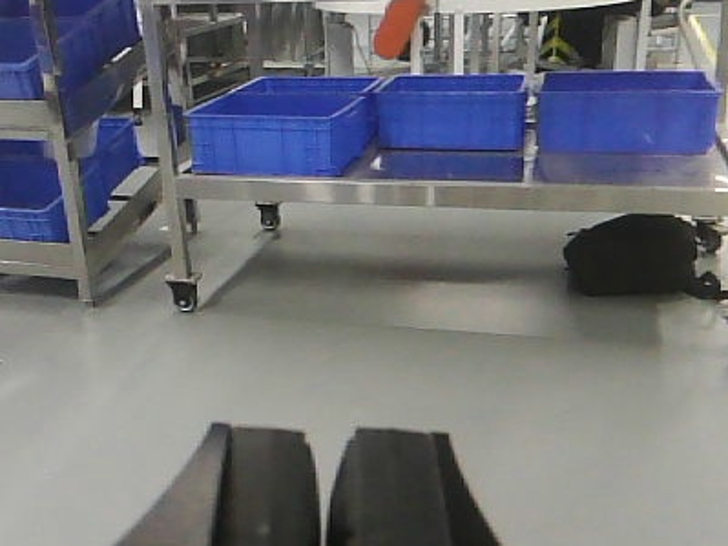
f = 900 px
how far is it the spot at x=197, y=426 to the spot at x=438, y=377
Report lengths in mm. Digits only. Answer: 557
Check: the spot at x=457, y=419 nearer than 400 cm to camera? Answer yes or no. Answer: Yes.
